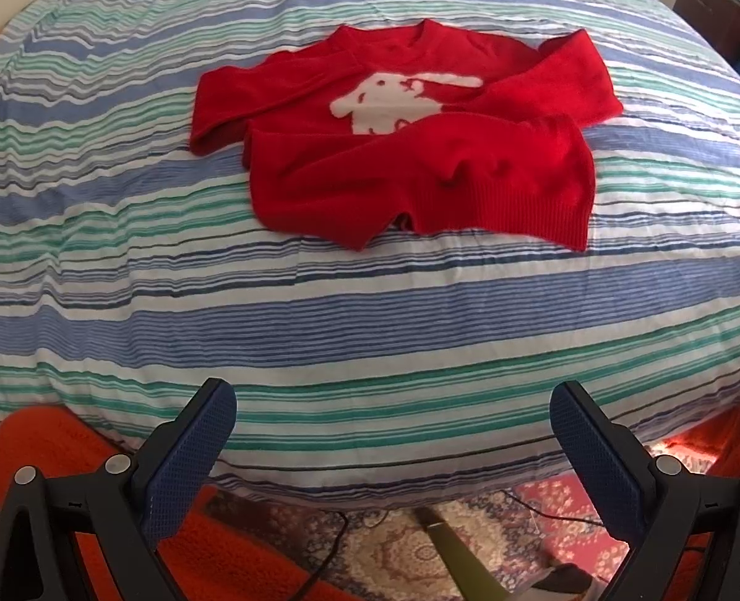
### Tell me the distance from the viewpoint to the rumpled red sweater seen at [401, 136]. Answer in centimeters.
It's about 32.3 cm away.

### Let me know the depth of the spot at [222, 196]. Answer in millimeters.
It's about 350 mm away.

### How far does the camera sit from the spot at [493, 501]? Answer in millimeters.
That's 604 mm.

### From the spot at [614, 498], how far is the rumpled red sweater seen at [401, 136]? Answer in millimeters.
Close to 324 mm.

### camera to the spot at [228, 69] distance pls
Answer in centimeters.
Approximately 40.7 cm.

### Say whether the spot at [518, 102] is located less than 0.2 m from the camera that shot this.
no

